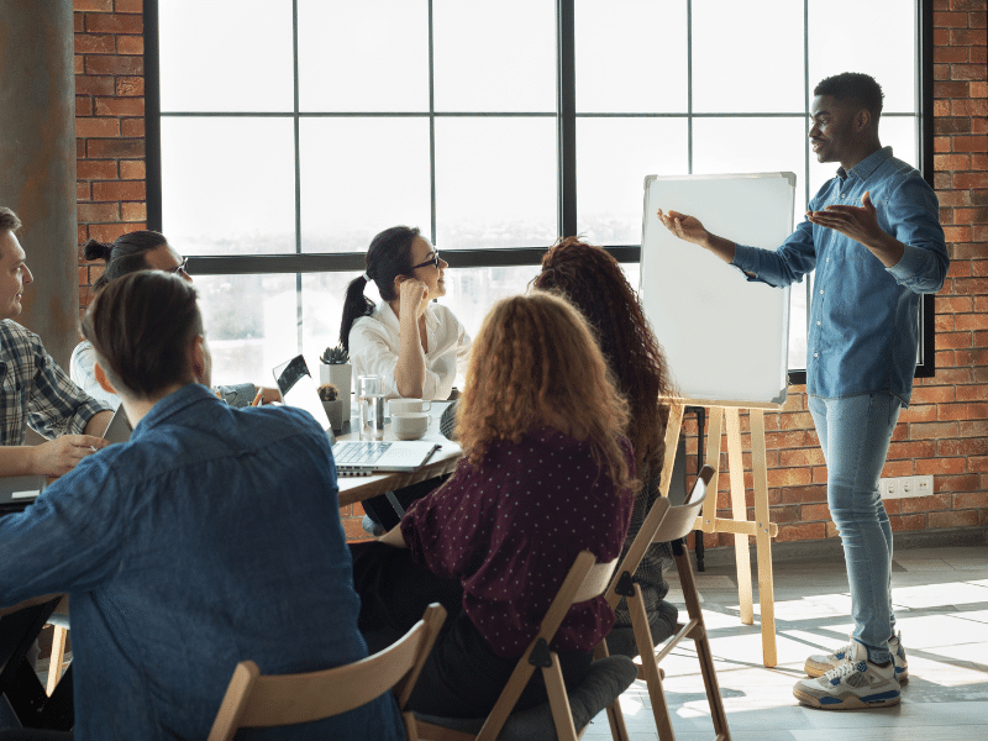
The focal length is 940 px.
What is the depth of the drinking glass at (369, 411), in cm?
226.4
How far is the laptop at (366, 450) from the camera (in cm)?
209.4
